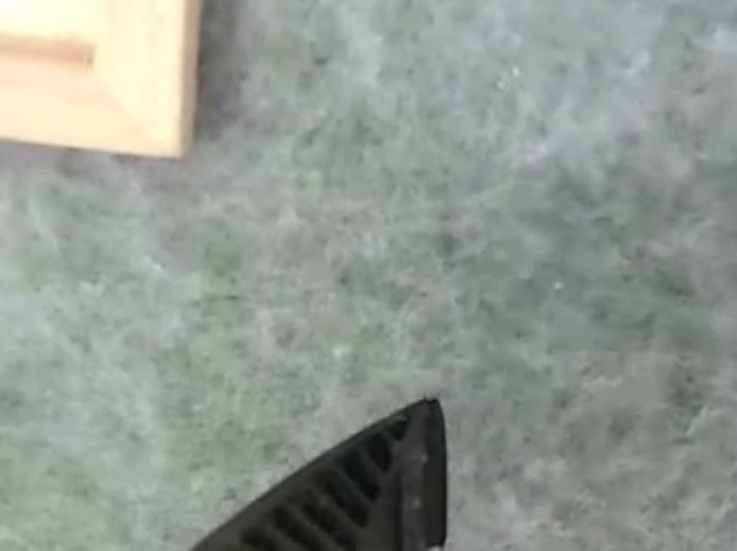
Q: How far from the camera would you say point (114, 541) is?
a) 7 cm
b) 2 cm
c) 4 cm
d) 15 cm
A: d
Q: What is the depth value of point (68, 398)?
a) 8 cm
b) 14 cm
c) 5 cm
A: b
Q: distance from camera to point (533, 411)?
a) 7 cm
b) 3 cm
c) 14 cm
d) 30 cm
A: c
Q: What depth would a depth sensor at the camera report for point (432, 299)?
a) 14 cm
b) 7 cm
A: a
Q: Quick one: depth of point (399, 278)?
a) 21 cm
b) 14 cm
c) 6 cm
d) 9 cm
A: b
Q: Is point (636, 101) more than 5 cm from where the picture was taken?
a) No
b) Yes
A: b
